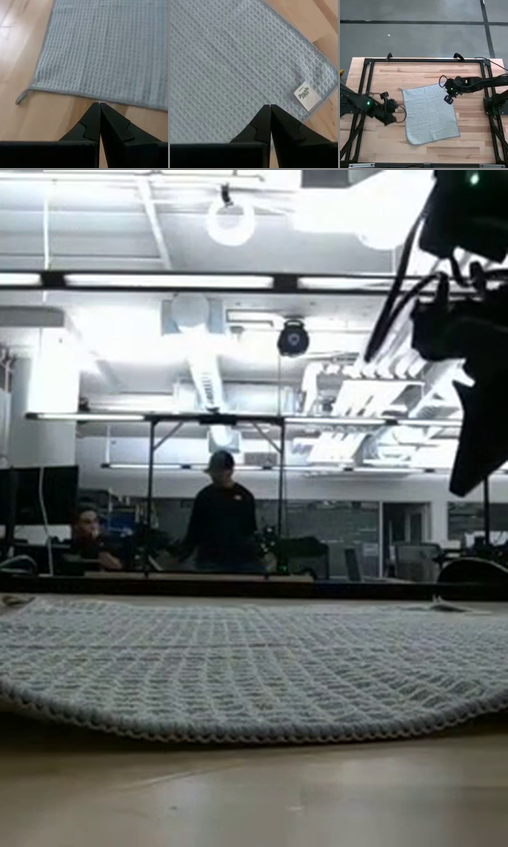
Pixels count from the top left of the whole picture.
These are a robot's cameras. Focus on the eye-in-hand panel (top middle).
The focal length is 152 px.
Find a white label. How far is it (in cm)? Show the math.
Pixel: (304, 94)
Opposite edges: (298, 87), (315, 104)
Size in the image = sqrt((315 - 298)^2 + (104 - 87)^2) = 24 px
Real size ≈ 3.2 cm
Depth = focal length * real size / size in the image = 152 * 3.2 / 24 = 20.3 cm
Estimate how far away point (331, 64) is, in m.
0.208
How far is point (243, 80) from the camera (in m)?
0.204
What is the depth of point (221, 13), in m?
0.221
